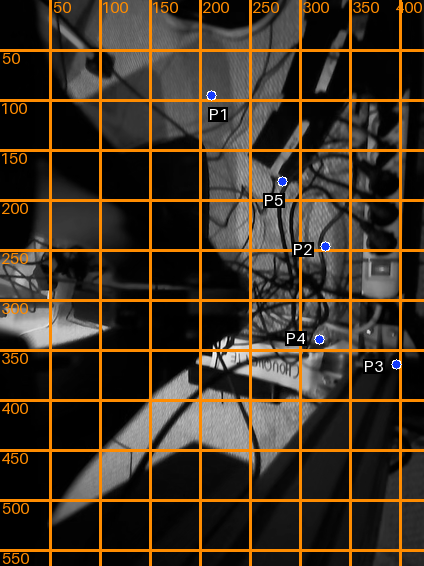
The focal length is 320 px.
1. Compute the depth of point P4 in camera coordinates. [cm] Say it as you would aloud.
sixty centimetres
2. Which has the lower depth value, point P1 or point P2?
point P2
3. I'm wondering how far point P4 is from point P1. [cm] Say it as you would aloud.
sixty-one centimetres
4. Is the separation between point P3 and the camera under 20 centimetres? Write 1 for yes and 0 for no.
0
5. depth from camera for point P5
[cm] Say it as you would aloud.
sixty-eight centimetres
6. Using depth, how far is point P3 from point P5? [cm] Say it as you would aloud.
forty-one centimetres
